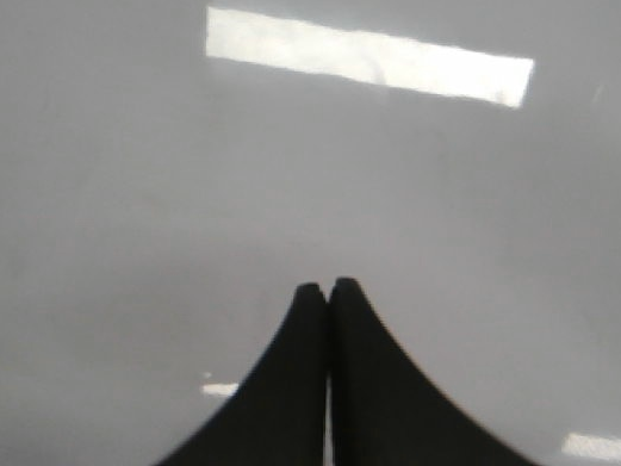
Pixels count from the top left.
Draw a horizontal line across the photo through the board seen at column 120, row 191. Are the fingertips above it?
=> no
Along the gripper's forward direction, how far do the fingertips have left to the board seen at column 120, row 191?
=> approximately 3.1 inches
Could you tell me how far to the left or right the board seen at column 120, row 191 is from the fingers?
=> 2.7 inches to the left
